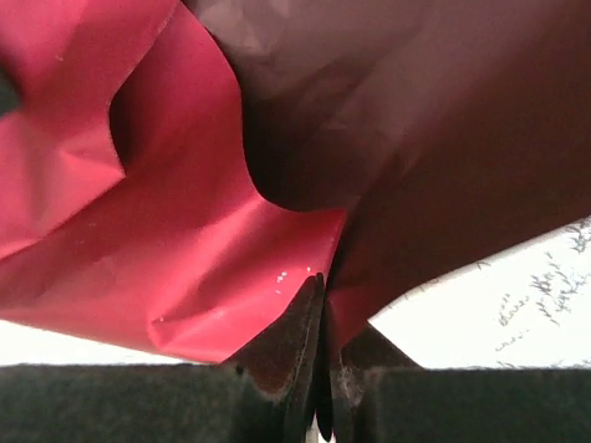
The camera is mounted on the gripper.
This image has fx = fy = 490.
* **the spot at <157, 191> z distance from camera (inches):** 7
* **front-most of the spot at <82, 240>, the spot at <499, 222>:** spot at <499, 222>
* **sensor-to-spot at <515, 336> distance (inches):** 7
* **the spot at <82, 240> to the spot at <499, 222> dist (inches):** 6
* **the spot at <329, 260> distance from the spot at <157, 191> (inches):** 3
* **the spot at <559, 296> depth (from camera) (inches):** 7
